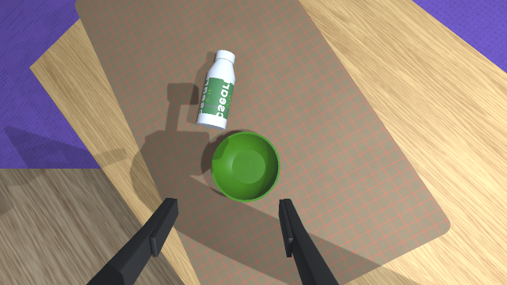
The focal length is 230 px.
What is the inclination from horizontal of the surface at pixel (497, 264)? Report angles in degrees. 0°
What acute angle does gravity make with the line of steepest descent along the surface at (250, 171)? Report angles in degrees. 90°
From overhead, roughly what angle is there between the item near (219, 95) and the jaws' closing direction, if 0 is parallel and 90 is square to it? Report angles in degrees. 80°
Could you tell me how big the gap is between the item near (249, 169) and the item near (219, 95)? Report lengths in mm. 18 millimeters
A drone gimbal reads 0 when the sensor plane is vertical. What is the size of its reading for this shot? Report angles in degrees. 79°
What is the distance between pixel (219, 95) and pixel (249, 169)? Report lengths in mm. 122 millimeters
